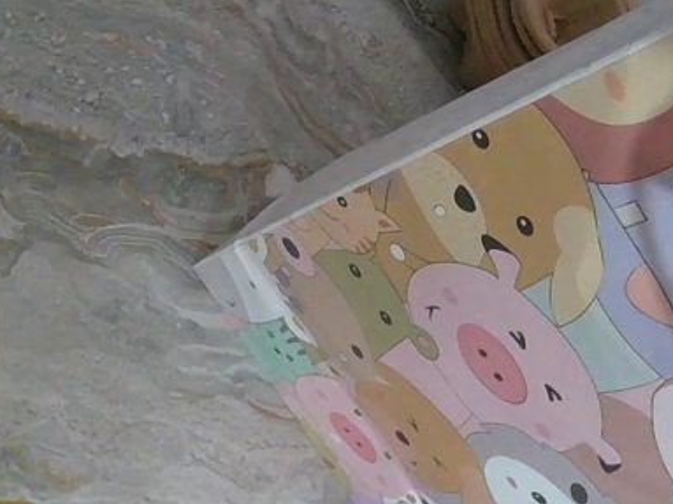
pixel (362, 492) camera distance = 13 inches
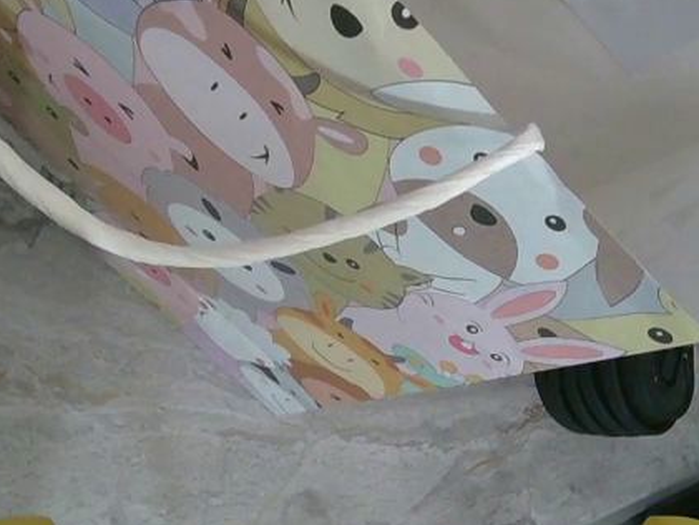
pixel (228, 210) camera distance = 8 inches
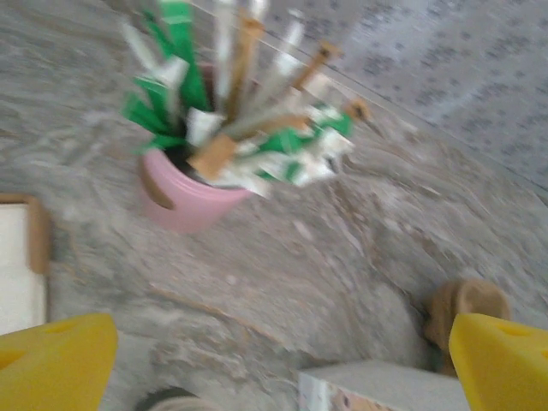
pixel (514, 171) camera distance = 28 inches
